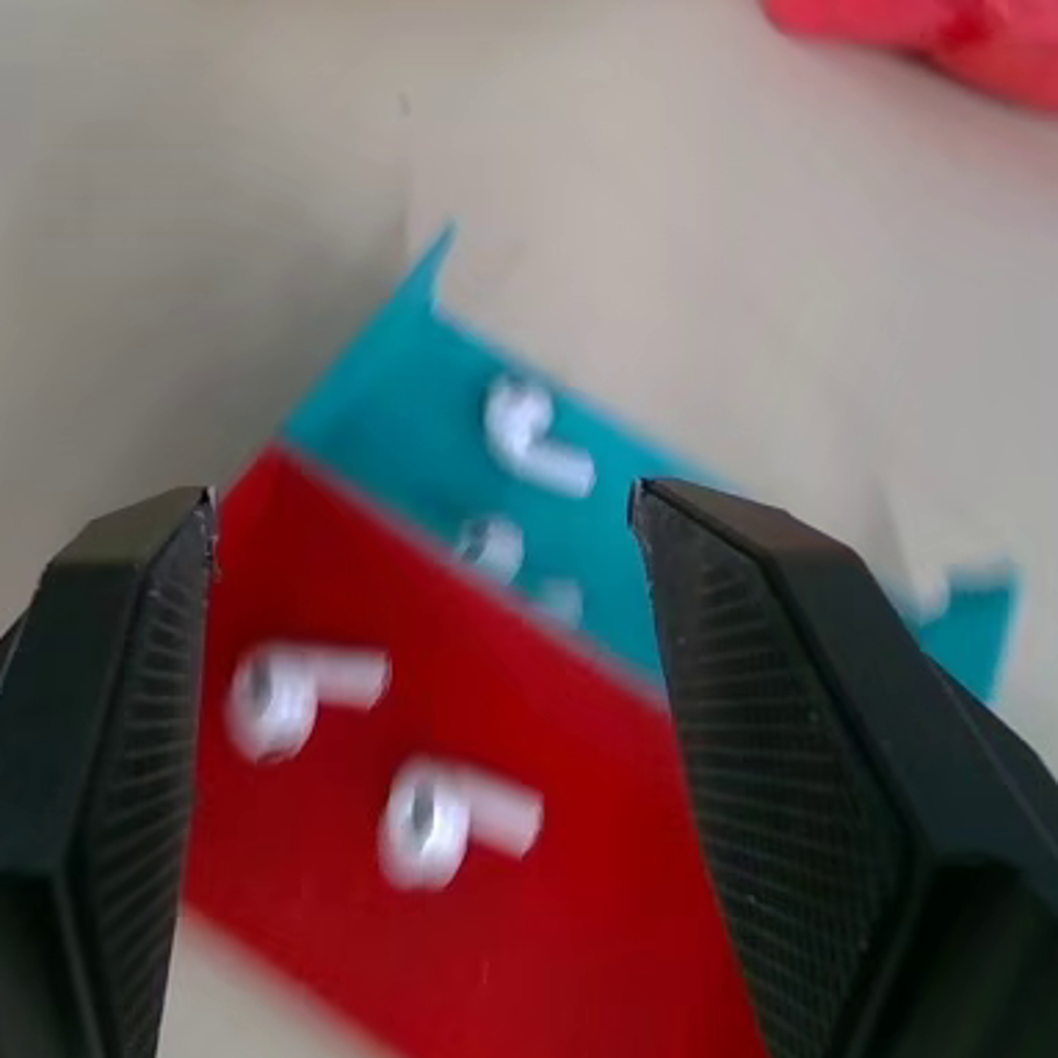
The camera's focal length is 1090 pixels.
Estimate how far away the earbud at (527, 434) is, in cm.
24.6
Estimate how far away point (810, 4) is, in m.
0.381
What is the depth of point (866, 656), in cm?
6.6
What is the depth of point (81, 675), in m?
0.067
